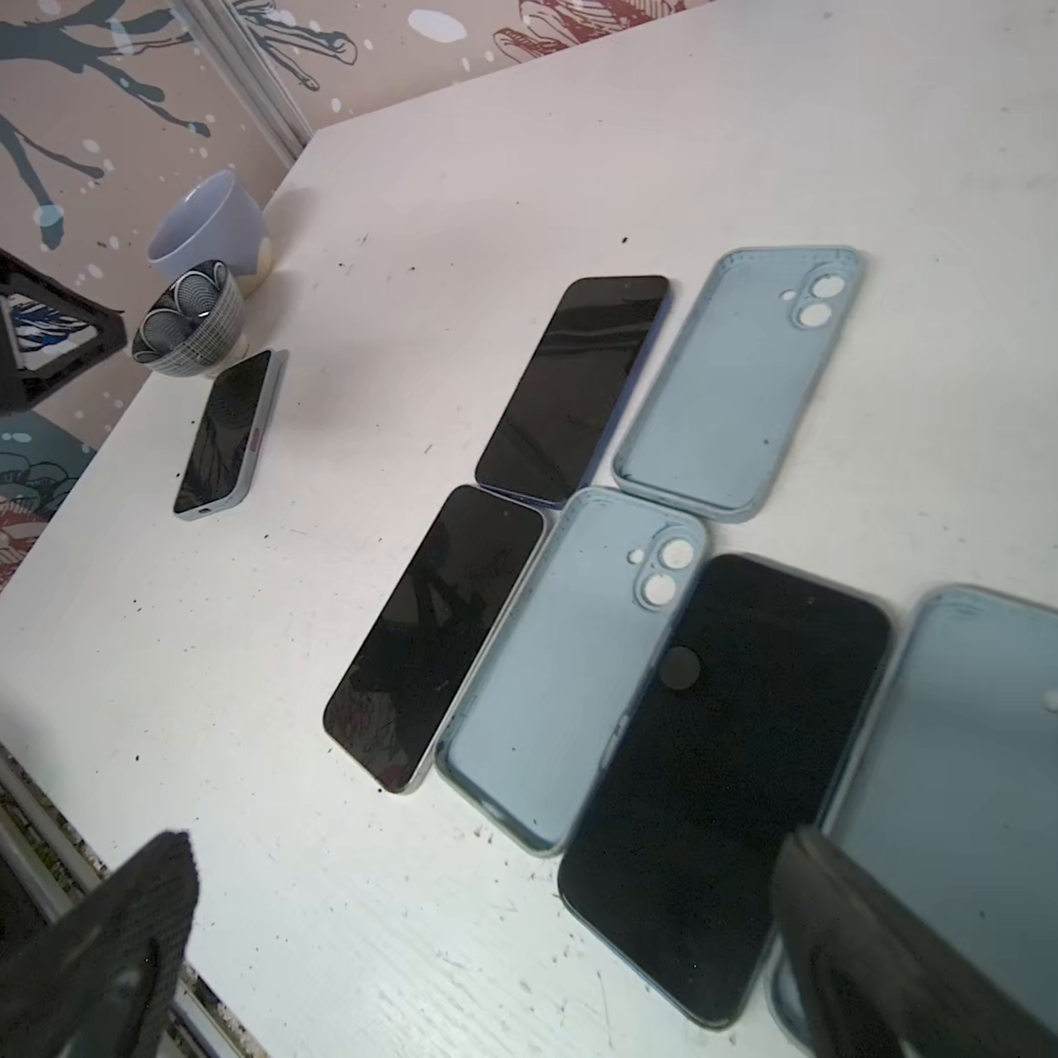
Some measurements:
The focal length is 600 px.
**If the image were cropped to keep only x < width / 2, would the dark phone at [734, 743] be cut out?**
yes

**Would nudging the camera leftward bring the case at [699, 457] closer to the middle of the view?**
no

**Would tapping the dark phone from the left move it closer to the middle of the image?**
no

